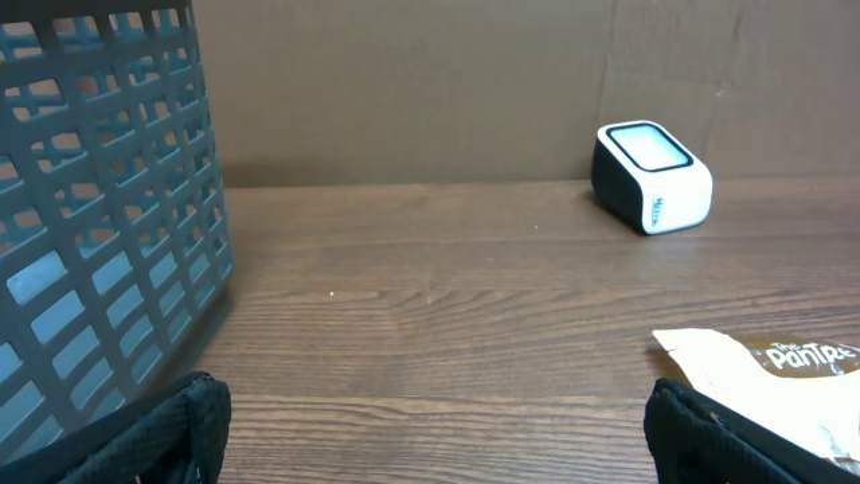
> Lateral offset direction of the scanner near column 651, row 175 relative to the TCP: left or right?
right
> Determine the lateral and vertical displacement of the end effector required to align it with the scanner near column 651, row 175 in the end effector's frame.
right by 22.6 cm; down by 6.2 cm
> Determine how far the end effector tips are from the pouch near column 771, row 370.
approx. 27.0 cm
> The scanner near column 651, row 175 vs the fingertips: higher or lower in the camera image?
higher
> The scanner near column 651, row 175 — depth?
approx. 44.9 cm
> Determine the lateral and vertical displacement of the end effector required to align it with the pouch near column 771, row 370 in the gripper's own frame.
right by 20.7 cm; down by 11.3 cm
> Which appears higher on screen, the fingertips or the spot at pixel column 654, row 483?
the fingertips
